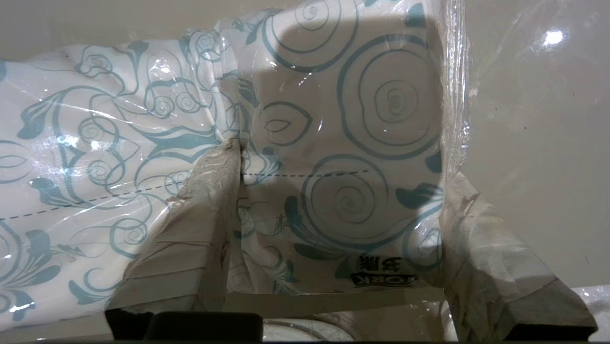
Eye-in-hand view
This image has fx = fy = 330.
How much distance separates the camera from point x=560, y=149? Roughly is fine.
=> About 27 centimetres from the camera.
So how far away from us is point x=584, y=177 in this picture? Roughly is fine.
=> 27 centimetres, roughly.
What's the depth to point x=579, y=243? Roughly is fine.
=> It's roughly 26 centimetres from the lens.
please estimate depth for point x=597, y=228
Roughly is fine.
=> Roughly 26 centimetres.
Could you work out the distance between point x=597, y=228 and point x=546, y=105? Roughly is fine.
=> About 11 centimetres, straight-line.
